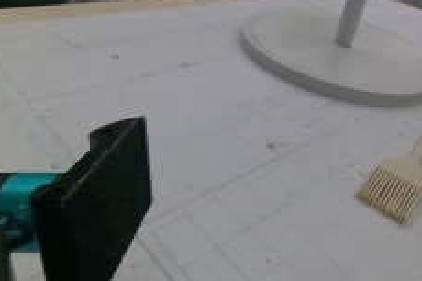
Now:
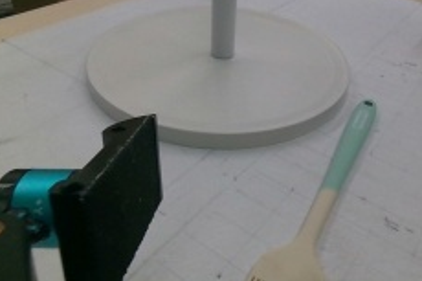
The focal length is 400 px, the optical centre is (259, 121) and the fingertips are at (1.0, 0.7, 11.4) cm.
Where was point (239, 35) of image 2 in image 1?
[354, 35]
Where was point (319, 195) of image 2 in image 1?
out of view
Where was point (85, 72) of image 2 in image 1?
[241, 35]
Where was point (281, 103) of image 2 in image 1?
[391, 81]
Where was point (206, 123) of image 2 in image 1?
[336, 80]
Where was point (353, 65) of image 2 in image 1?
out of view
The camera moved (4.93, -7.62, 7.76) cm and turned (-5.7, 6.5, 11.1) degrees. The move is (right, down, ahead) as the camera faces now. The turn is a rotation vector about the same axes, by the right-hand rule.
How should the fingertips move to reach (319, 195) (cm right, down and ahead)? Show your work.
Same point in image 1: out of view, so can't triangulate
Depth ≈ 21.9 cm
Right of the camera = (x - centre x) · depth / focal length = (319 - 259) · 21.9 / 400 = 3.3 cm
Down from the camera = (y - centre y) · depth / focal length = (195 - 121) · 21.9 / 400 = 4.1 cm
From the fingertips = (right, down, depth) - fingertips = (3.3, 4.1, 21.9) - (1.0, 0.7, 11.4) = (2.3, 3.4, 10.5) cm
Between the fingers? no
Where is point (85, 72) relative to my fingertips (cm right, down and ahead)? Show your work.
Same point in image 1: (241, 35)
Lens distortion: small
Corrected for the turn = (241, 35) rotated by (5.7, -6.5, -11.1) degrees = (173, 1)
Parallax in x = 173 - 85 = 88 px
Pixels from centre = 173 - 259 = -86 px
Depth = (focal length · move right - pixels from centre · move ahead) / parallax = (400 · 4.93 - (-86) · 7.76) / 88 = (1972 - (-667.36)) / 88 = 2639.36 / 88 = 30.0 cm
Right of the camera = (x - centre x) · depth / focal length = (85 - 259) · 30.0 / 400 = -13.1 cm
Down from the camera = (y - centre y) · depth / focal length = (72 - 121) · 30.0 / 400 = -3.7 cm
From the fingertips = (right, down, depth) - fingertips = (-13.1, -3.7, 30.0) - (1.0, 0.7, 11.4) = (-14.1, -4.4, 18.6) cm
Between the fingers? no
